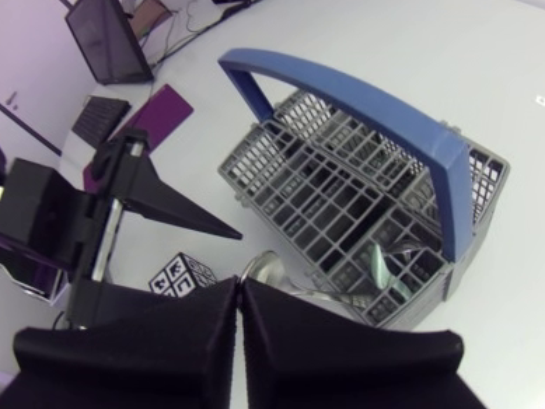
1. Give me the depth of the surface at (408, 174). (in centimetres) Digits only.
21.3
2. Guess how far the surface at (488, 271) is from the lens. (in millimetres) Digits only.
248
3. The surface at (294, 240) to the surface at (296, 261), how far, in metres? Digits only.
0.132
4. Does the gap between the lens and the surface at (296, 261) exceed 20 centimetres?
yes
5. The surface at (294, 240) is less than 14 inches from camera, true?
yes
